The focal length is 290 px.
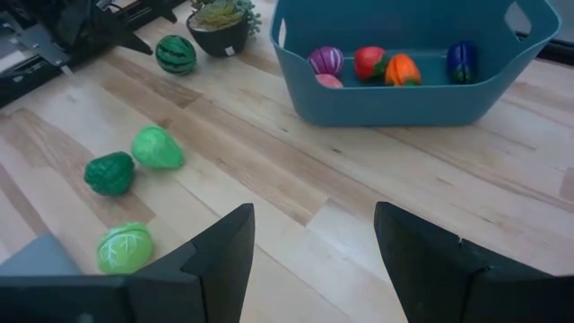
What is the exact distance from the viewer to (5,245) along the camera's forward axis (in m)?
0.330

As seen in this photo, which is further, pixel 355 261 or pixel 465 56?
pixel 465 56

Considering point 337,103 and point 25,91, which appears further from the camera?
point 25,91

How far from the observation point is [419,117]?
340 millimetres

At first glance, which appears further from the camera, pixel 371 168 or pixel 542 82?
pixel 542 82

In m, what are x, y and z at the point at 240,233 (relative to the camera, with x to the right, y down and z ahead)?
(-0.013, 0.020, 0.083)

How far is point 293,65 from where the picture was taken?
0.298 metres

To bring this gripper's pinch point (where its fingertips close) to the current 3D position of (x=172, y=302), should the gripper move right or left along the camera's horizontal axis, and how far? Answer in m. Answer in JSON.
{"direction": "left", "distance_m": 0.029}

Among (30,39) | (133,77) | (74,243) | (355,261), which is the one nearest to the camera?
(355,261)

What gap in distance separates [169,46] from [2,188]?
0.298 m

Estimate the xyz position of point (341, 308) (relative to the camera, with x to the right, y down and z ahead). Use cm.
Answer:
(4.7, 12.7, 25.3)

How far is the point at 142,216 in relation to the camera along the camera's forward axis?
33.3 centimetres

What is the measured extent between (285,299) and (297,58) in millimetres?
227

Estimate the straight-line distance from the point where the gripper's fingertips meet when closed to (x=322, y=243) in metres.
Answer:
0.192

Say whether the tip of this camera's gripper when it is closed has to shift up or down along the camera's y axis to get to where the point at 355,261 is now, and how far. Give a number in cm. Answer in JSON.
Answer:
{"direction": "down", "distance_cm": 7.5}

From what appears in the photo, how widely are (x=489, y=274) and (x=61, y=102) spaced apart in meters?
0.615

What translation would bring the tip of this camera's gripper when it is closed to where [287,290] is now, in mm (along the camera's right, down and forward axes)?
(-11, 98, 158)

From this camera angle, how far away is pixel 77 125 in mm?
446

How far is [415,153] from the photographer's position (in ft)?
1.118

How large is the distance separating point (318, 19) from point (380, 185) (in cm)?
25.7

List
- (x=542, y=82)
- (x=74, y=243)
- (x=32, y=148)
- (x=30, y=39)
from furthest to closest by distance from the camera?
(x=30, y=39), (x=32, y=148), (x=542, y=82), (x=74, y=243)

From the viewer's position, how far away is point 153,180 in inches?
14.24

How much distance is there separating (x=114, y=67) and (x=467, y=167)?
1.934 feet

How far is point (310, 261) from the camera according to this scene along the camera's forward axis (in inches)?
11.03

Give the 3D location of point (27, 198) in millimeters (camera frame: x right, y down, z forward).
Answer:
(-334, 46, 369)

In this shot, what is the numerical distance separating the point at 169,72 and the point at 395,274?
0.476 meters

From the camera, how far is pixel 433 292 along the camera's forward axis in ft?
0.229
